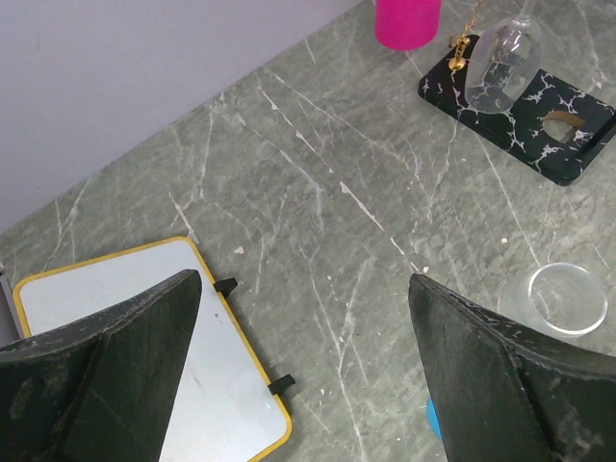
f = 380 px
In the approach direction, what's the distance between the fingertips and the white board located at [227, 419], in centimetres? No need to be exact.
3 cm
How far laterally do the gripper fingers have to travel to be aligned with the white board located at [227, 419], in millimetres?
left 89 mm
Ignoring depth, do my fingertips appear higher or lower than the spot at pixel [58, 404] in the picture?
higher
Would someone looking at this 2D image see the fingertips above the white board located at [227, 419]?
yes
